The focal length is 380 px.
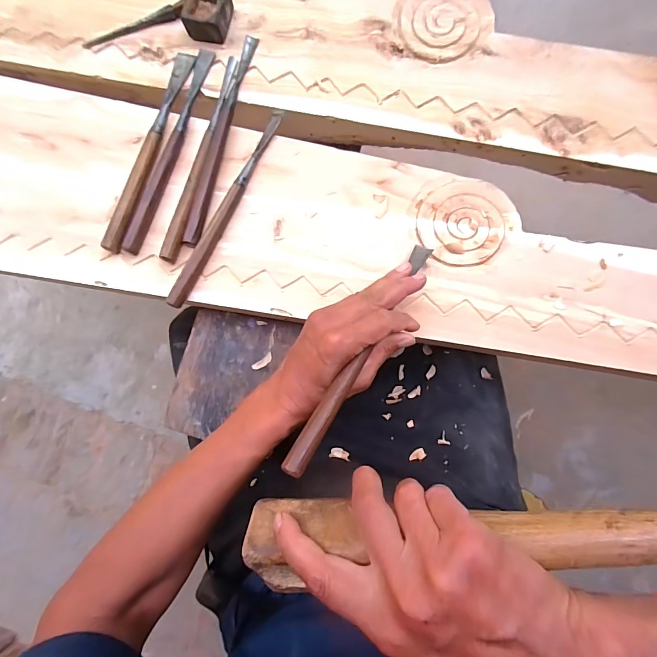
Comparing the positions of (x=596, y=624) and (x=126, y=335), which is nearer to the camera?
(x=596, y=624)

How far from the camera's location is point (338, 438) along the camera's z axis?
49.3cm

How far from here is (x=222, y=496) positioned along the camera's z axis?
1.096ft

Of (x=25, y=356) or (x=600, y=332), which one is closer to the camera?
(x=600, y=332)

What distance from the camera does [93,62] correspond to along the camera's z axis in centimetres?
46.8

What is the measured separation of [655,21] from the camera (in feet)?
3.51

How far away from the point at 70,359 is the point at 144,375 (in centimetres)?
19.0

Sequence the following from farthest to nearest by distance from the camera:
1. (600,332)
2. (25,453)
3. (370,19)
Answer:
(25,453)
(370,19)
(600,332)

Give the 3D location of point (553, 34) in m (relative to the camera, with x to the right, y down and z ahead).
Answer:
(0.664, -0.871, 1.119)

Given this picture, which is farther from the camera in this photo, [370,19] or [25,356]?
[25,356]

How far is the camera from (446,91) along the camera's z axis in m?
0.43

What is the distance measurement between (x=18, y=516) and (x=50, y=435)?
24.2cm

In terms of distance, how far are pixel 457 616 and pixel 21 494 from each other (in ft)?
4.13

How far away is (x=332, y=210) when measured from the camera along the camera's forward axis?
42.9 cm

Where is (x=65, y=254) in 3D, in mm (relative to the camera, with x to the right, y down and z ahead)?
(-312, -88, 450)

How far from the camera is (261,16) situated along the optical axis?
45.7cm

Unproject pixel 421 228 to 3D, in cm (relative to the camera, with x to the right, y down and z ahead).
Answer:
(10.2, -11.0, 41.7)

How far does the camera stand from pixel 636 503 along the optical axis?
0.91 m

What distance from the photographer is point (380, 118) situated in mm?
434

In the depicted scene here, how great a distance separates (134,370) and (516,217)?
100.1cm

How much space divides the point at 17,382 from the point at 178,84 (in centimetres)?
98.2

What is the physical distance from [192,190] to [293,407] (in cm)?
27.4

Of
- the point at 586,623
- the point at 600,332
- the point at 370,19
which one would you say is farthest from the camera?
the point at 370,19
